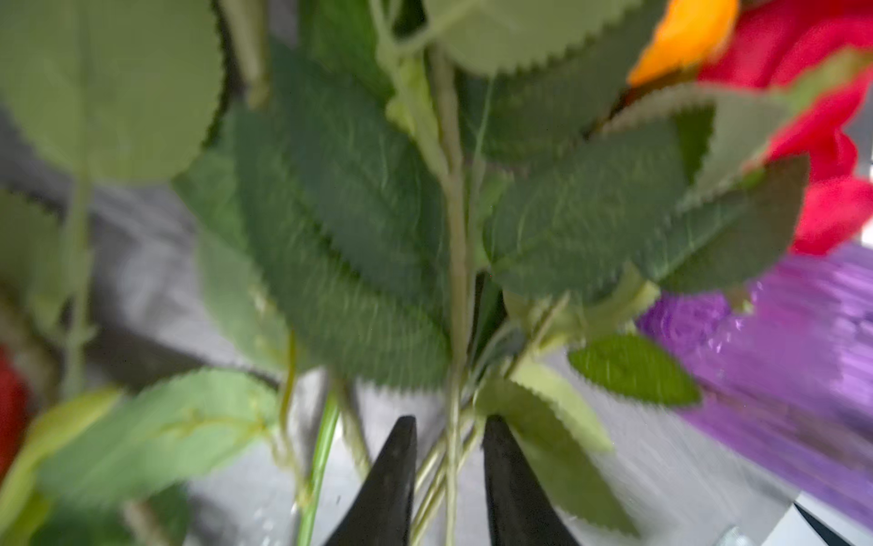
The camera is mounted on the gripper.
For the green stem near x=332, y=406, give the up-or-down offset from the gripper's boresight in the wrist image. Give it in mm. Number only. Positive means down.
-3
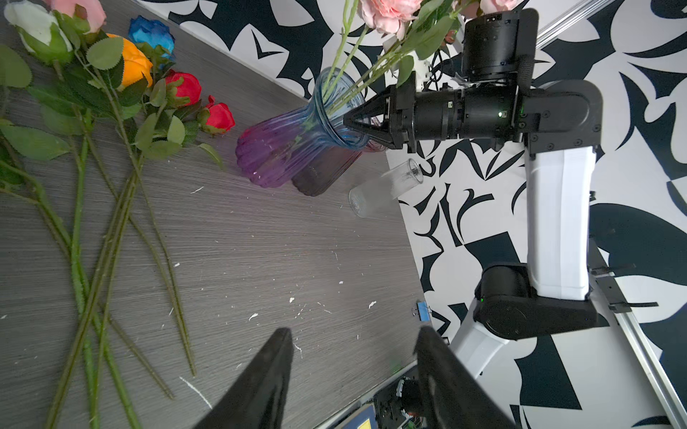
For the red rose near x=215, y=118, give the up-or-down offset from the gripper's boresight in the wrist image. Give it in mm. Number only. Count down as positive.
-27
